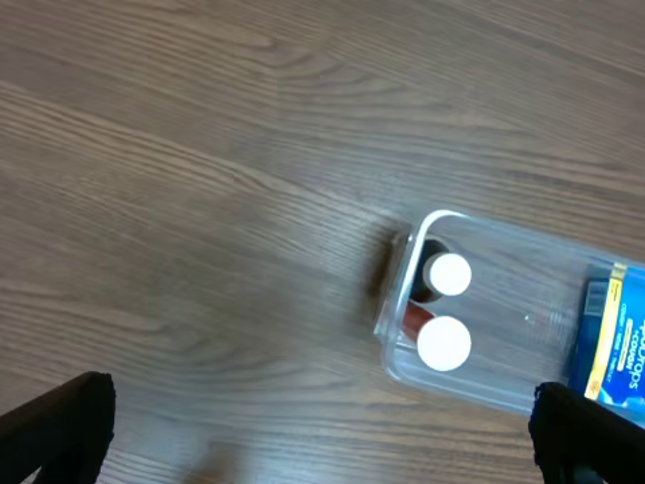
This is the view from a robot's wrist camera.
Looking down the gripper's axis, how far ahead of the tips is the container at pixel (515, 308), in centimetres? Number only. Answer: 28.7
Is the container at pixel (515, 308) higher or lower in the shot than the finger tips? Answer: higher
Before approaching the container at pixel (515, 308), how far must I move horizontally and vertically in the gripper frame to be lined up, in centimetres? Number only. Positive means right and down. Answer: 18.9, 17.4
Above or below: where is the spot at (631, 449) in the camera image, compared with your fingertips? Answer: below
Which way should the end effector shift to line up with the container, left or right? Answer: right
